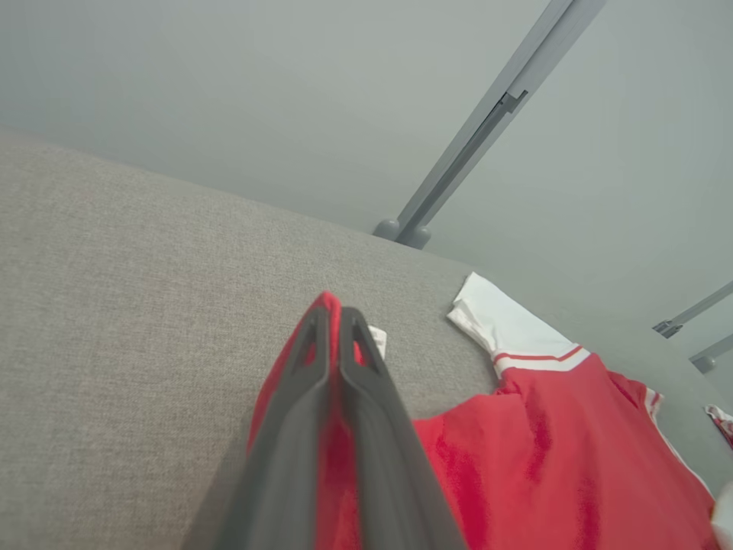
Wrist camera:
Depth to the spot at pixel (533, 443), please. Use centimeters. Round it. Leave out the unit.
21

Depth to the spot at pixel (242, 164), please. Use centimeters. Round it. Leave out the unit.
53

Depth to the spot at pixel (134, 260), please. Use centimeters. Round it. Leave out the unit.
19

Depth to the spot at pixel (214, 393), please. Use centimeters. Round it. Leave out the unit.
16

